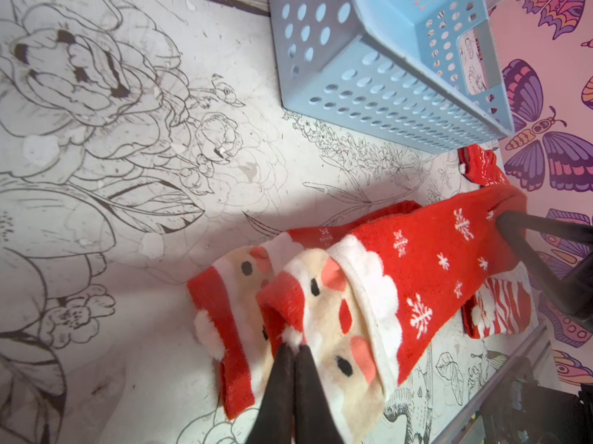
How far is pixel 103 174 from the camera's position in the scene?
0.380ft

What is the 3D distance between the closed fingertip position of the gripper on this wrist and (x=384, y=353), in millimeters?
50

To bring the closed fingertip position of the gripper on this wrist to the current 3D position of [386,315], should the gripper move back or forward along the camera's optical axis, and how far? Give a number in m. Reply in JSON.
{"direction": "forward", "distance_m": 0.037}

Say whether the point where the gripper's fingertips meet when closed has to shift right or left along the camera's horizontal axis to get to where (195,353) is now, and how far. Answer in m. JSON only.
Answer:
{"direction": "left", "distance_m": 0.051}

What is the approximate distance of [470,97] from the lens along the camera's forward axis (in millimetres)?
319

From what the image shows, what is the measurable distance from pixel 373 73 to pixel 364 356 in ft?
0.49

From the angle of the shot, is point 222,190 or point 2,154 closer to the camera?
point 2,154

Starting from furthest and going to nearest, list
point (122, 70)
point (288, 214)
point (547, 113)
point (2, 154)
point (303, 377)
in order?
point (547, 113) → point (288, 214) → point (122, 70) → point (2, 154) → point (303, 377)

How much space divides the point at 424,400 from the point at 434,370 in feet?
0.11

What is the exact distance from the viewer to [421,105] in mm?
195

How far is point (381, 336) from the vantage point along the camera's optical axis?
12.5 cm

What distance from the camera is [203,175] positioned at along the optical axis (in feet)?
0.47

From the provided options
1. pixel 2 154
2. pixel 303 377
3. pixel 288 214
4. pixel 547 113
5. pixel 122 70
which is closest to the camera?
pixel 303 377

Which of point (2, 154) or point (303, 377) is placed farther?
point (2, 154)

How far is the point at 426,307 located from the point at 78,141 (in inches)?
8.07

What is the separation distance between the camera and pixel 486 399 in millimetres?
311

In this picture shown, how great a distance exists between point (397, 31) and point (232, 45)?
27.3 centimetres

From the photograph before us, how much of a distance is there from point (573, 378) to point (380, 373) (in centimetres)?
69.5

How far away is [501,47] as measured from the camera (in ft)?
2.00

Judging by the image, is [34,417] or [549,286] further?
[549,286]

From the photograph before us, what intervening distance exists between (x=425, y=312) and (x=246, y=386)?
0.11m

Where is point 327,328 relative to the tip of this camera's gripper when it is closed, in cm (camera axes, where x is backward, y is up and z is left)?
(-1.5, 0.5, -1.4)

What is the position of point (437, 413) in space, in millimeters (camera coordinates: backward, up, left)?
(-248, -176, -138)

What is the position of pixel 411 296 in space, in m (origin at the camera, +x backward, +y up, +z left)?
(-0.152, -0.042, -0.070)

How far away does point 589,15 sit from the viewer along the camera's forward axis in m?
0.49

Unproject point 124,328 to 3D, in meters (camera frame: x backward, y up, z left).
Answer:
(-0.112, -0.045, 0.077)

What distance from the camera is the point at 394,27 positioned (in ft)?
1.08
